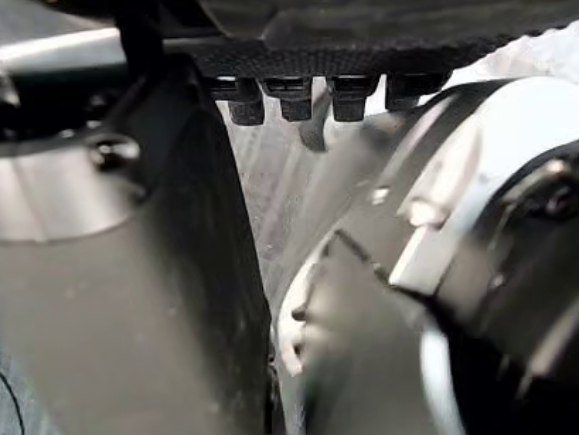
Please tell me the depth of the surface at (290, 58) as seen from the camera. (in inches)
The camera is 3.1 in from the surface at (290, 58).
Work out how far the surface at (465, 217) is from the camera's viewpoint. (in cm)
Estimated at 11.2 cm.
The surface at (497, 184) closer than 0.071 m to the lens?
no
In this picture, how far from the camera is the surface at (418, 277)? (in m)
It's 0.112 m away.
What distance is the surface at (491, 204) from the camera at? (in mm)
Around 109 mm.
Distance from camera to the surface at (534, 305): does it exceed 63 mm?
yes
